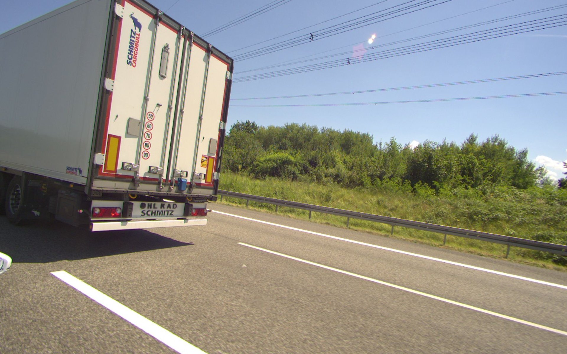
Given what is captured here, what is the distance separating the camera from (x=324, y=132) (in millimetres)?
75821

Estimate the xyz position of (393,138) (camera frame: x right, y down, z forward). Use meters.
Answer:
(8.54, -3.49, 22.90)

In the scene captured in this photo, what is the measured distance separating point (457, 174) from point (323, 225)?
57.5 feet

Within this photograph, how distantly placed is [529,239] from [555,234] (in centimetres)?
99

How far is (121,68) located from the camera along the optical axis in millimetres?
3939

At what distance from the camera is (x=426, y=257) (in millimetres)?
8675

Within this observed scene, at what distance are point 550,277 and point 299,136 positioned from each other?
68341 millimetres

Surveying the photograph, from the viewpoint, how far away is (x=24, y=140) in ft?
18.1

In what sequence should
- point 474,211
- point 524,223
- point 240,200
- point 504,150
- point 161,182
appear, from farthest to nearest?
1. point 504,150
2. point 240,200
3. point 474,211
4. point 524,223
5. point 161,182

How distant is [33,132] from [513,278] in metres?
10.8

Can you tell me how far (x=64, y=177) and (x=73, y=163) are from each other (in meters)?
0.37

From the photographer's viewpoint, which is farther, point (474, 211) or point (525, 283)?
point (474, 211)

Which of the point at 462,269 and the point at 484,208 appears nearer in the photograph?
the point at 462,269

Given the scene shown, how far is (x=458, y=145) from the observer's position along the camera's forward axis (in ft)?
139

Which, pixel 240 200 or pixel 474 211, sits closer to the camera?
pixel 474 211

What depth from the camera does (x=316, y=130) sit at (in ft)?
242

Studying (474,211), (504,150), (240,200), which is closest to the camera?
(474,211)

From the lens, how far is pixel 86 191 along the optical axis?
5.30 m

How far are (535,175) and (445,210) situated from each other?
37.3 m

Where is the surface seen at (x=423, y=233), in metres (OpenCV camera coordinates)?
(6.41, 2.15, 13.45)

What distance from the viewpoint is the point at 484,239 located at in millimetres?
10538

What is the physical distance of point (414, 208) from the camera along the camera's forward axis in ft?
52.5

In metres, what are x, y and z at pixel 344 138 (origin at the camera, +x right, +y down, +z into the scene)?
(14.00, -10.51, 67.95)
